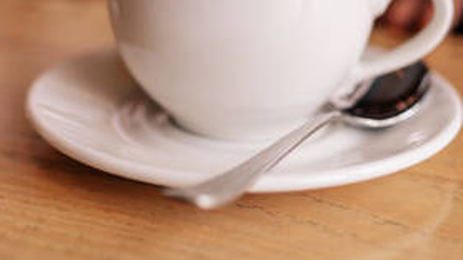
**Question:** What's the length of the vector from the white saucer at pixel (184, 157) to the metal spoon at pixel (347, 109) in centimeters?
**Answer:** 6.6

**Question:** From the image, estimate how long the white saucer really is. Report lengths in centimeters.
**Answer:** 14.4

